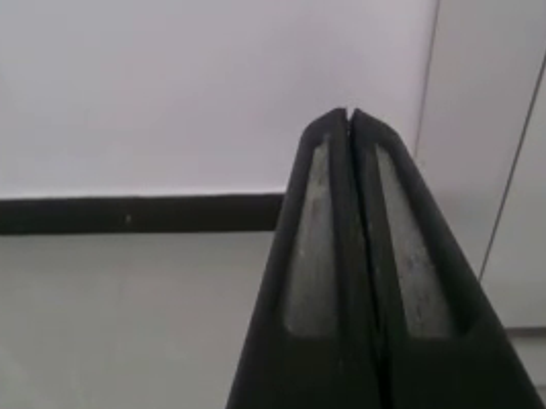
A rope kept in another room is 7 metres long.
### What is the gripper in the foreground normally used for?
It is normally used for grasping and holding objects.

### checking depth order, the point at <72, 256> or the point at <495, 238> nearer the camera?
The point at <495, 238>.

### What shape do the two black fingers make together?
Together they make a tall, tapered shape, wide at the bottom and narrow at the top.

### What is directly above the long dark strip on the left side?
A plain white wall is directly above the dark strip.

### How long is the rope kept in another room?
The rope is 7 metres long.

